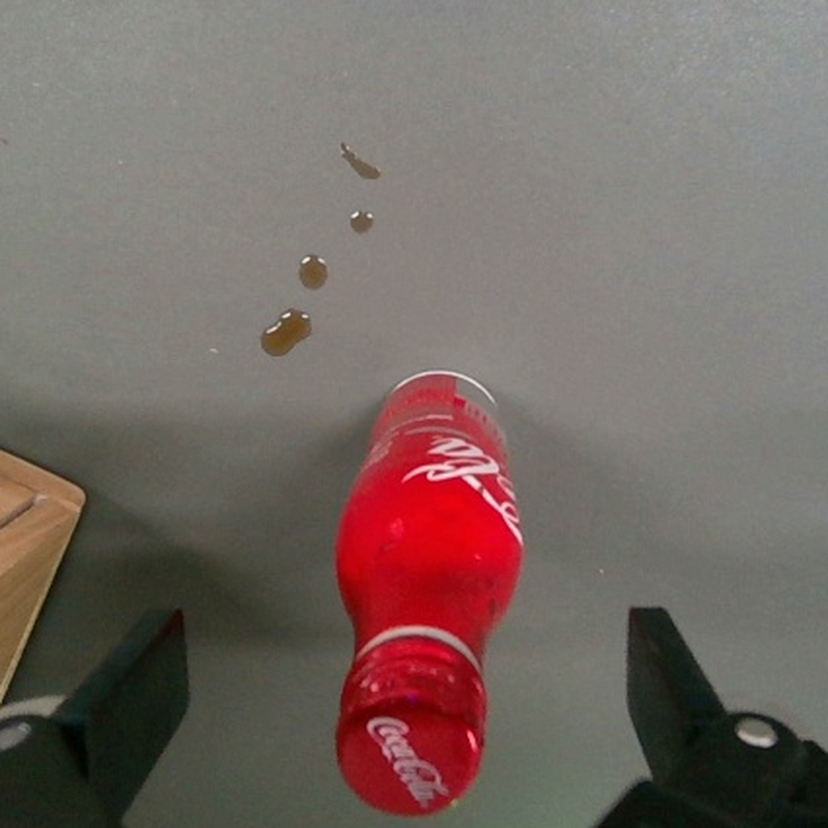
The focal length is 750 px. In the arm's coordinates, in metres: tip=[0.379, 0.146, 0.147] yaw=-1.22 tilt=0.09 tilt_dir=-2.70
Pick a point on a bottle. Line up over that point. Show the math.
Bottle: pixel (433, 562)
Spot straight below the gripper: (398, 622)
Offset right in the picture: about 0.007 m
Offset up in the picture: about 0.001 m
Picture right, in the arm's axes = (cos(yaw), sin(yaw)) = (cos(-1.22), sin(-1.22)) = (0.344, -0.939)
Picture up, in the arm's axes = (-sin(yaw), cos(yaw)) = (0.939, 0.344)
Move = offset right * picture right + offset up * picture up = 0.007 * (0.344, -0.939) + 0.001 * (0.939, 0.344) = (0.003, -0.006) m
New position = tip + move = (0.379, 0.146) + (0.003, -0.006) = (0.382, 0.140) m
Distance to move = sqrt(0.003^2 + (-0.006)^2) = 0.007 m
Lined up to begin with (within 0.02 m)? 0.007 < 0.02, so yes
